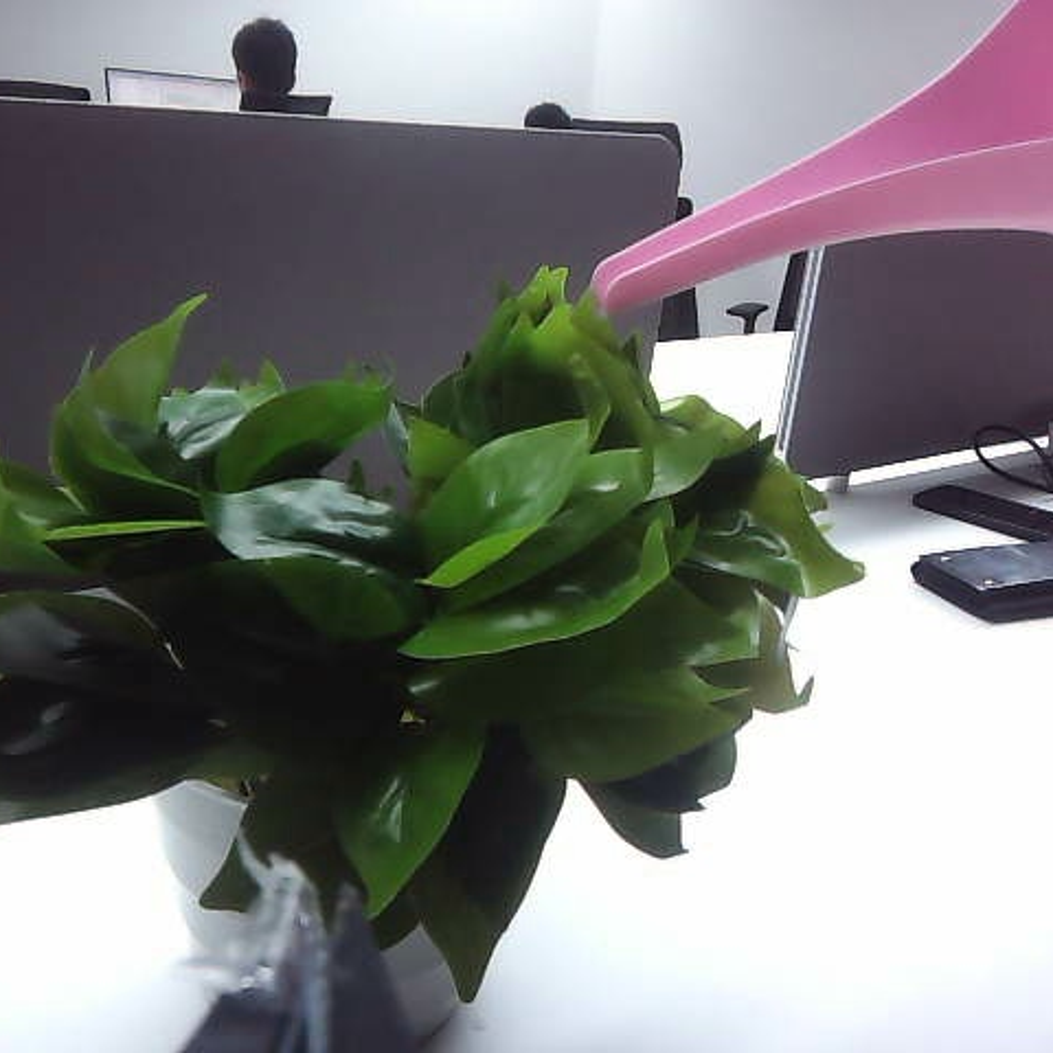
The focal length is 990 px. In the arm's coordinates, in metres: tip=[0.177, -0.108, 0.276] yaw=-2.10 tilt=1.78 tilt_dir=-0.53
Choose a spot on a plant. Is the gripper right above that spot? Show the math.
Plant: pixel (420, 595)
Going straight down, the gripper lands: below the picture
Gap right in the picture ≈ 0.009 m
Gap up in the picture ≈ 0.153 m
Picture right, in the arm's axes = (cos(yaw), sin(yaw)) = (cos(-2.10), sin(-2.10)) = (-0.505, -0.863)
Picture up, in the arm's axes = (-sin(yaw), cos(yaw)) = (0.863, -0.505)
Move = gap right × picture right + gap up × picture up = 0.009 × (-0.505, -0.863) + 0.153 × (0.863, -0.505) = (0.127, -0.085) m
Goal = tip + move = (0.177, -0.108) + (0.127, -0.085) = (0.304, -0.193) m
Distance to move = √(0.127² + (-0.085)²) = 0.153 m
Lined up (within 0.02 m)? 0.153 ≥ 0.02, so no
